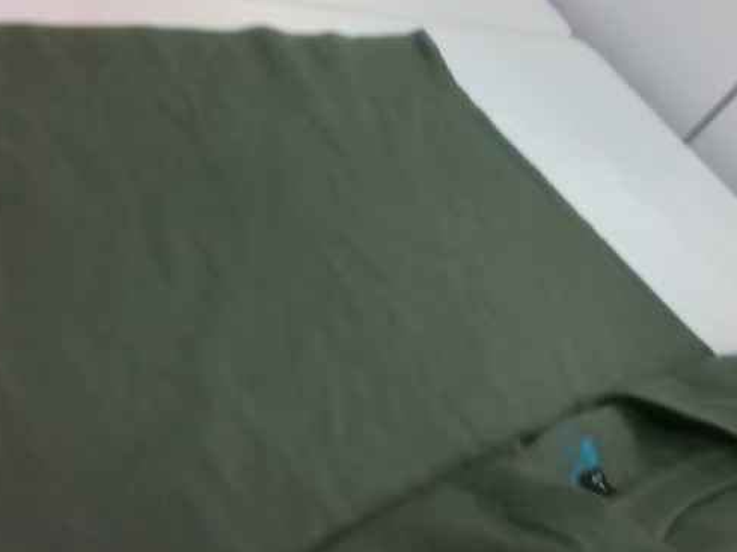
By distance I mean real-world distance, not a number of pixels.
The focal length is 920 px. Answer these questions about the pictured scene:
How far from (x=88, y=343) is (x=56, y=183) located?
0.077 metres

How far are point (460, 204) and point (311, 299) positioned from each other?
16.3cm

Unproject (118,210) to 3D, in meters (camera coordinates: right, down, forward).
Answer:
(-0.097, -0.025, 0.362)

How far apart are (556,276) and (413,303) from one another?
13.2 cm

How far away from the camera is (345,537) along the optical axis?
311 mm

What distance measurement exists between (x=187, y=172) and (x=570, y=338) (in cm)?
22.2

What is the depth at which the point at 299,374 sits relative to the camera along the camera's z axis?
355 millimetres

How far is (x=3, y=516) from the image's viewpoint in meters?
0.251

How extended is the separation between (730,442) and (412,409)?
7.80 inches

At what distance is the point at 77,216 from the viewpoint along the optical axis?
13.71 inches

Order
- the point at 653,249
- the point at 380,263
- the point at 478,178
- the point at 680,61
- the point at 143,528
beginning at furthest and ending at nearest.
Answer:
the point at 680,61, the point at 653,249, the point at 478,178, the point at 380,263, the point at 143,528

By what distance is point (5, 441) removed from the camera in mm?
266

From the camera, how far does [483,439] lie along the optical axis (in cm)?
39.0

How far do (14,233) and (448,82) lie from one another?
1.230 ft

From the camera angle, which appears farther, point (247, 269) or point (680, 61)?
point (680, 61)

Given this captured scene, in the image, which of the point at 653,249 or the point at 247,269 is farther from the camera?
the point at 653,249

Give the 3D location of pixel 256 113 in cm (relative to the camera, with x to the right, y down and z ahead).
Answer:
(-5.6, -8.1, 46.7)

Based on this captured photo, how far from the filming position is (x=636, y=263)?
0.615 meters

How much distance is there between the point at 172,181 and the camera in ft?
1.290

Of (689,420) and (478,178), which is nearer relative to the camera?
(689,420)

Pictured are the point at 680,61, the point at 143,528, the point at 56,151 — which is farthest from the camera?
the point at 680,61

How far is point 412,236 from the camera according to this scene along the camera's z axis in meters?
0.471

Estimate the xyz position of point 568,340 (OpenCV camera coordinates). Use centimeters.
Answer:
(10.8, 3.5, 49.0)
